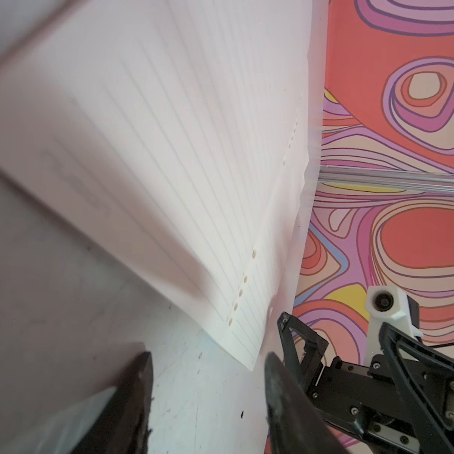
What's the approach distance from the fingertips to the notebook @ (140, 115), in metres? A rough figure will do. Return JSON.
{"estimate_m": 0.01}

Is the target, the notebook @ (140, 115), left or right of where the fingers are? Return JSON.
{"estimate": "left"}

